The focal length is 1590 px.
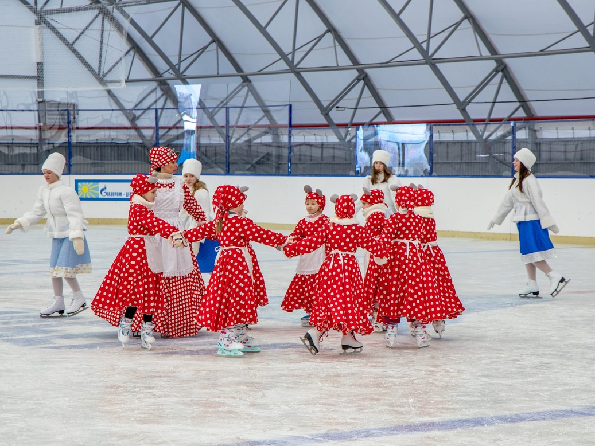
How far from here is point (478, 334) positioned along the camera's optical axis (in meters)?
11.1

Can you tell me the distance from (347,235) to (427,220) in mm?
1141

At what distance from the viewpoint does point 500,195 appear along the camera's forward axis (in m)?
27.1

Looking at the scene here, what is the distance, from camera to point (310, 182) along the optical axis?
30.6 meters

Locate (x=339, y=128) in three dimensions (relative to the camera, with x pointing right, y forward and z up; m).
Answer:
(0.80, 29.92, 1.79)

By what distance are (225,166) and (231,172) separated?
0.86ft

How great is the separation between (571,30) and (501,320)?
19.5 m

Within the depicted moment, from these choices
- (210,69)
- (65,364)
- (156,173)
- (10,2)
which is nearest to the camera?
(65,364)

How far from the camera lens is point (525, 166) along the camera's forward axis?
15.1 meters

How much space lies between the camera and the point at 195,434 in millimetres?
6392

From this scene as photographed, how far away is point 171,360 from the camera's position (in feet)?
30.5

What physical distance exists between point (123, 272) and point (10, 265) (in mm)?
9206

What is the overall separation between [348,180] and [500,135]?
368cm

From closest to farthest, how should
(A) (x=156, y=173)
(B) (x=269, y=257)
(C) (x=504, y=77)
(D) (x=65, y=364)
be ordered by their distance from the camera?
(D) (x=65, y=364) → (A) (x=156, y=173) → (B) (x=269, y=257) → (C) (x=504, y=77)

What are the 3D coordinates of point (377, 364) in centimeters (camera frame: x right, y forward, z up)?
(46, 918, -82)

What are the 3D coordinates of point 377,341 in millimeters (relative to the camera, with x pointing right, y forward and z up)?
(536, 10694, -801)

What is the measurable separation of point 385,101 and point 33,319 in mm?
27661

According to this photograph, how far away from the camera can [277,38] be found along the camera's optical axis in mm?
39096

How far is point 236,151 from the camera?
1264 inches

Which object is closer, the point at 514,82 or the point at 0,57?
the point at 0,57

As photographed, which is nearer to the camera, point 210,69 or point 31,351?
point 31,351

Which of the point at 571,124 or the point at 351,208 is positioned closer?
the point at 351,208

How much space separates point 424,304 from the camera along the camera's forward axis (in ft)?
33.3
